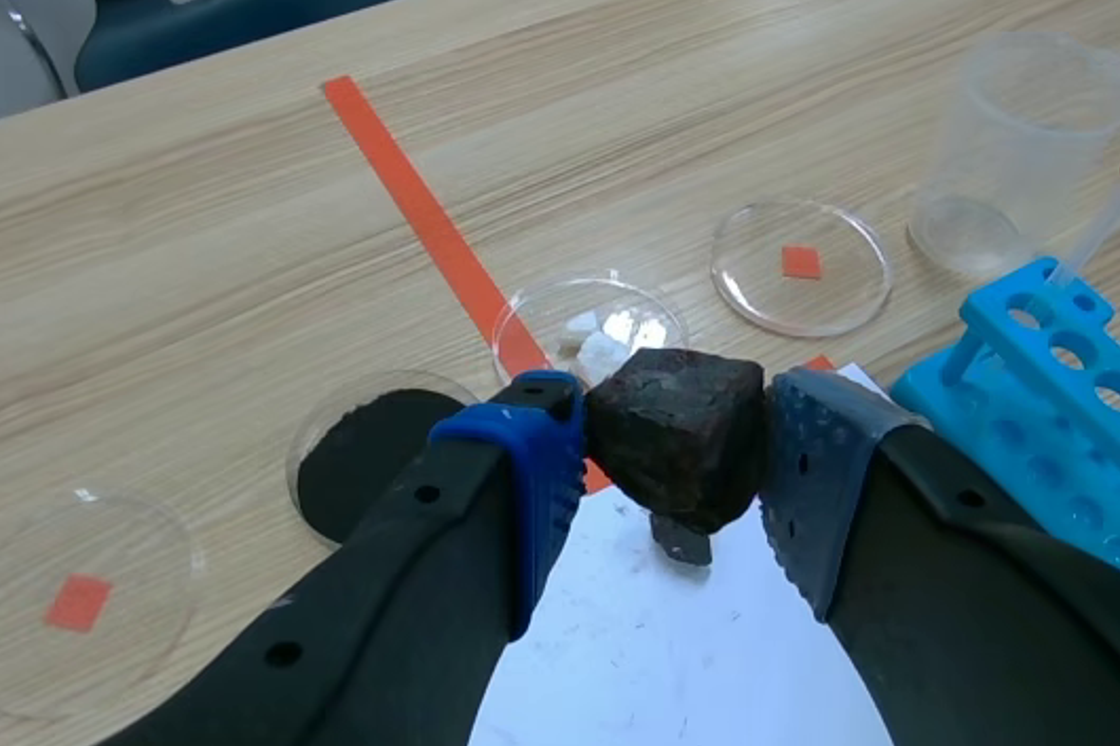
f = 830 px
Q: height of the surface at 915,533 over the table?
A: 8.6 in.
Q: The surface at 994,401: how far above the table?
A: 0.7 in.
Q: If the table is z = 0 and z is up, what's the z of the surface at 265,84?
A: 0.0 in.
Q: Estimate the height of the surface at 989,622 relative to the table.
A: 8.9 in.
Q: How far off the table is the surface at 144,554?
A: 0.0 in.
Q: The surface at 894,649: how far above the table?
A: 8.1 in.
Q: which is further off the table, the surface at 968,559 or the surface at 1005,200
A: The surface at 968,559.
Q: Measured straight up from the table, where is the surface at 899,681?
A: 8.0 in.
